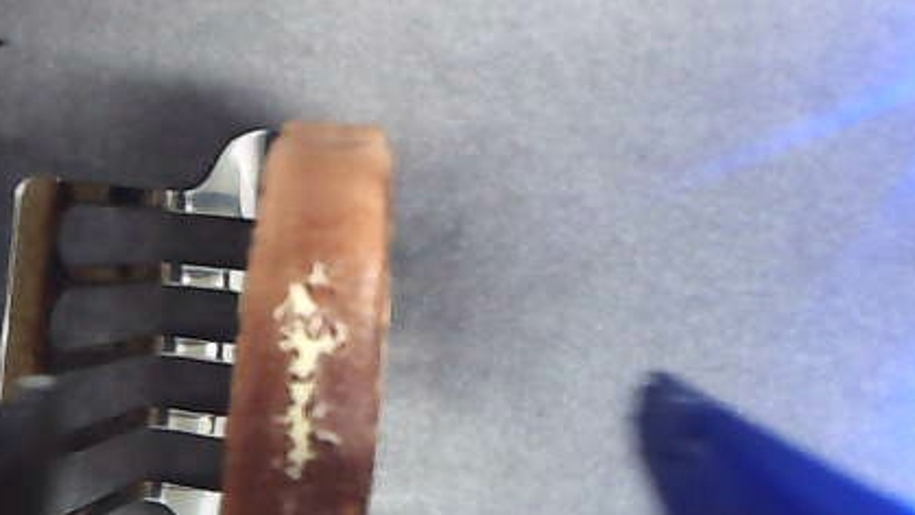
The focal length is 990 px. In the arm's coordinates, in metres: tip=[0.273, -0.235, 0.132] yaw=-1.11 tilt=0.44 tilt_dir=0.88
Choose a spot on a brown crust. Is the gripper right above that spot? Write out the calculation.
Brown crust: at (302, 404)
Going straight down, the gripper lands at: (352, 408)
Error right in the image ≈ -0.001 m
Error up in the image ≈ 0.004 m
Image right, in the arm's axes = (cos(yaw), sin(yaw)) = (cos(-1.11), sin(-1.11)) = (0.445, -0.896)
Image up, in the arm's axes = (-sin(yaw), cos(yaw)) = (0.896, 0.445)
Move = error right * image right + error up * image up = -0.001 * (0.445, -0.896) + 0.004 * (0.896, 0.445) = (0.003, 0.003) m
Target = tip + move = (0.273, -0.235) + (0.003, 0.003) = (0.276, -0.232) m
Distance to move = sqrt(0.003^2 + 0.003^2) = 0.004 m
Lined up (within 0.02 m)? 0.004 < 0.02, so yes
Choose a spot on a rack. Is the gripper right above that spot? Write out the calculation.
Rack: at (136, 345)
Going straight down, the gripper lands at: (352, 408)
Error right in the image ≈ -0.082 m
Error up in the image ≈ -0.004 m
Image right, in the arm's axes = (cos(yaw), sin(yaw)) = (cos(-1.11), sin(-1.11)) = (0.445, -0.896)
Image up, in the arm's axes = (-sin(yaw), cos(yaw)) = (0.896, 0.445)
Move = error right * image right + error up * image up = -0.082 * (0.445, -0.896) + (-0.004) * (0.896, 0.445) = (-0.040, 0.072) m
Target = tip + move = (0.273, -0.235) + (-0.040, 0.072) = (0.233, -0.163) m
Distance to move = sqrt((-0.040)^2 + 0.072^2) = 0.082 m
Lined up (within 0.02 m)? 0.082 >= 0.02, so no
